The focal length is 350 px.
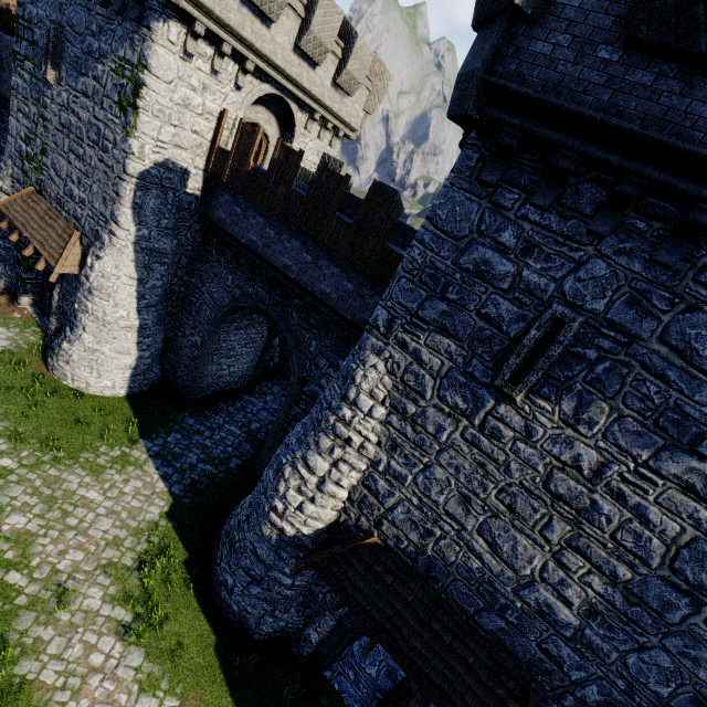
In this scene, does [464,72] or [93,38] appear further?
[93,38]

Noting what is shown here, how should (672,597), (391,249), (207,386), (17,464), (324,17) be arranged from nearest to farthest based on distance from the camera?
(672,597), (391,249), (17,464), (324,17), (207,386)

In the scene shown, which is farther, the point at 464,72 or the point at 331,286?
the point at 331,286

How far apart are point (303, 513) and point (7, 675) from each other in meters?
7.06

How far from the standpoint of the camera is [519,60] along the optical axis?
5.57m

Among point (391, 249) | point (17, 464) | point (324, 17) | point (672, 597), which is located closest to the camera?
point (672, 597)

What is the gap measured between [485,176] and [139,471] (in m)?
14.4

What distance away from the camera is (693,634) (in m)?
5.85

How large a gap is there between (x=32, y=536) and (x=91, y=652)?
145 inches

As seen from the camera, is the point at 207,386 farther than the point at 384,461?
Yes

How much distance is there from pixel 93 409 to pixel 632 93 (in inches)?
718

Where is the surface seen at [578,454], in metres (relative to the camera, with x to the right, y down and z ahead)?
(4.03, 1.81, 6.33)

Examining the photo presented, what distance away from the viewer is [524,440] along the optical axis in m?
6.75

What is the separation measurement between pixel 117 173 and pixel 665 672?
18.8 meters

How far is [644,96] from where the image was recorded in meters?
4.90

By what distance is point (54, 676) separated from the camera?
802 centimetres

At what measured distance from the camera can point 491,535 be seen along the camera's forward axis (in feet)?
24.0

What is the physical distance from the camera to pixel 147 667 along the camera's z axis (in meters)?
8.82

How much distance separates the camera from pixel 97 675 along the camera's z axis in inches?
328

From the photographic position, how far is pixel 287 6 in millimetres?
12000

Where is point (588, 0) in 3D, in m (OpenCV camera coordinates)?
(3.36, -5.05, 5.06)

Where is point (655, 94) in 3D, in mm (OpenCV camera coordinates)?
(4140, -3550, 4844)

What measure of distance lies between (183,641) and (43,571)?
4183 millimetres
